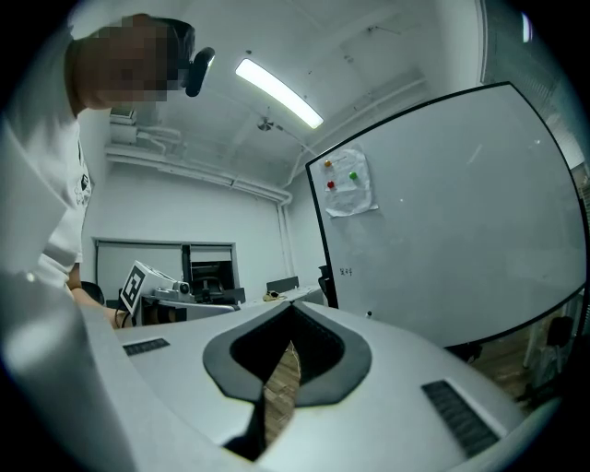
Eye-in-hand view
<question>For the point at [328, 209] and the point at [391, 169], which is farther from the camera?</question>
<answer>That's the point at [328, 209].</answer>
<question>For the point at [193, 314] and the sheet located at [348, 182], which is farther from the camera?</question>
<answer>That's the sheet located at [348, 182].</answer>
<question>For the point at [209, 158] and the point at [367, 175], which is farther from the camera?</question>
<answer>That's the point at [209, 158].</answer>
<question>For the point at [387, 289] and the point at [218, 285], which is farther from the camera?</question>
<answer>That's the point at [218, 285].</answer>
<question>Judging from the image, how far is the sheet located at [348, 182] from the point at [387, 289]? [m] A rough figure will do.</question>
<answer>Looks like 0.44 metres.</answer>
